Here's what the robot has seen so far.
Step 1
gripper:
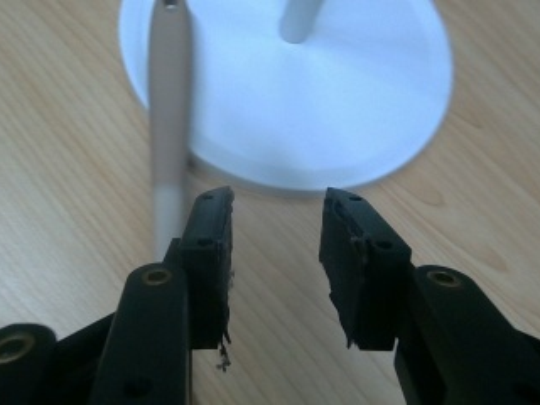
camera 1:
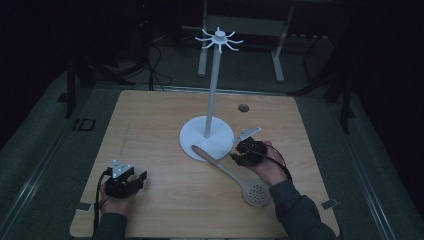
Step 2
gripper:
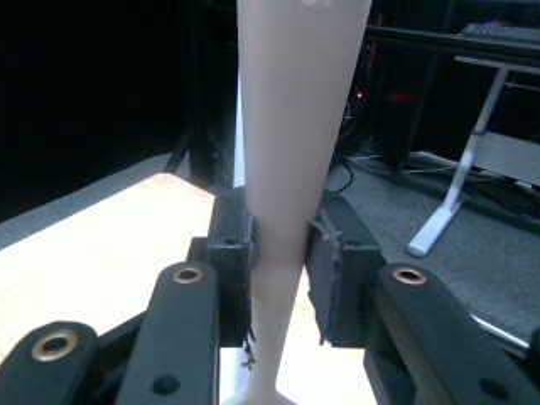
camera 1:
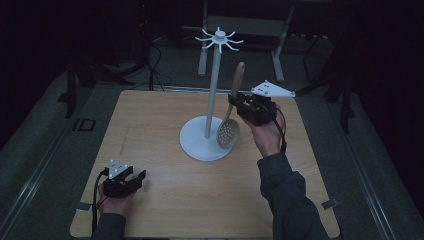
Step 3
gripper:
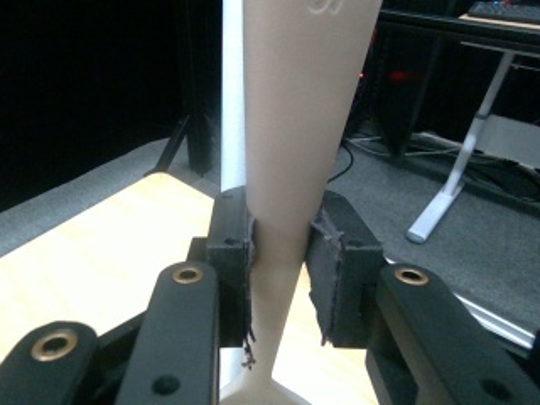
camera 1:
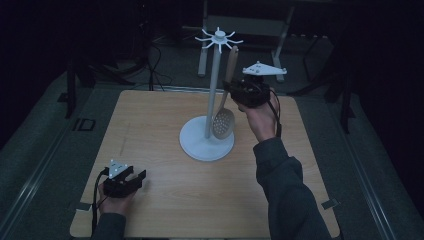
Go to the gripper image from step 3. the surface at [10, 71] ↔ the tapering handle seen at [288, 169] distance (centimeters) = 145.0
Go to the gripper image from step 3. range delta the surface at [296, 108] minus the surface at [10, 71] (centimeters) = -108.5
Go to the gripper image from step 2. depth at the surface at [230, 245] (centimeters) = 7.6
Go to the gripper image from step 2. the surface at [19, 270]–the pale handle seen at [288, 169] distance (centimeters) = 51.0
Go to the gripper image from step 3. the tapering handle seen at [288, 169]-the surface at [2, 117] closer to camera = tapering handle seen at [288, 169]
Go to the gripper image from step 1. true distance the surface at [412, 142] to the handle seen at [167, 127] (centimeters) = 14.3
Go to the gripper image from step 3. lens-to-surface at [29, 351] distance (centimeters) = 5.1
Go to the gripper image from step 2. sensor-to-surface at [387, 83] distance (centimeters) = 186.2
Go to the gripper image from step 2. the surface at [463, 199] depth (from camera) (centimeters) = 171.7
